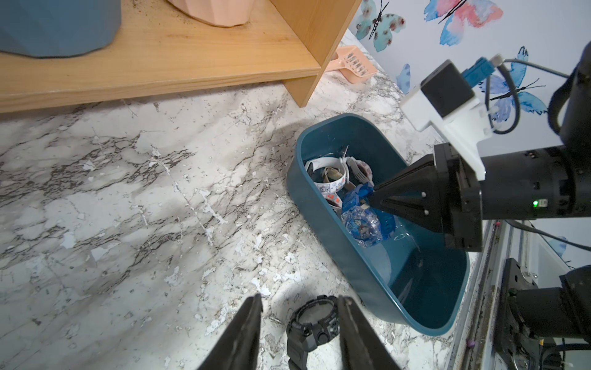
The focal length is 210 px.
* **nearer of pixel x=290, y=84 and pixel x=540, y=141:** Pixel x=290, y=84
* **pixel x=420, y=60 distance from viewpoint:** 55.5 centimeters
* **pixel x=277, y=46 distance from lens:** 27.1 centimeters
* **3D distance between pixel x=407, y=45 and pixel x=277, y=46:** 46.9 centimeters
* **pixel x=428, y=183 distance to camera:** 18.8 centimeters
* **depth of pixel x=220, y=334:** 18.1 centimeters
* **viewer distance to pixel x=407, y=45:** 55.9 centimeters
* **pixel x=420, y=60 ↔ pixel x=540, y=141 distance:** 32.5 centimeters
